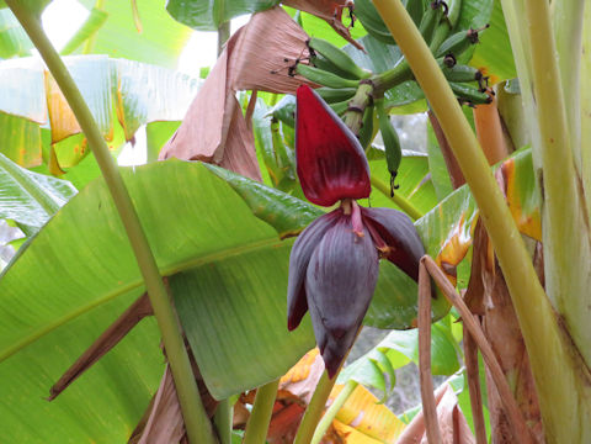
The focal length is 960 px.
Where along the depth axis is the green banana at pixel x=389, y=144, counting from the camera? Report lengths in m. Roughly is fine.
1.00 m
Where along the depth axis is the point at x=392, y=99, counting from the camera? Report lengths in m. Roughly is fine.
1.15 m
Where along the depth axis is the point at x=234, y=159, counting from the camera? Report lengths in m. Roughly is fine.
1.07 m
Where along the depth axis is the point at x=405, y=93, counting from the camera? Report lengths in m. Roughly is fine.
1.13 m
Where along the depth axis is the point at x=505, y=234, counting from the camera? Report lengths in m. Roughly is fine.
0.82 m
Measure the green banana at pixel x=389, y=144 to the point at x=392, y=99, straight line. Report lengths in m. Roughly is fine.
0.16 m
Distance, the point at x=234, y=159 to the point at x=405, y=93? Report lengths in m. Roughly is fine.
0.22 m
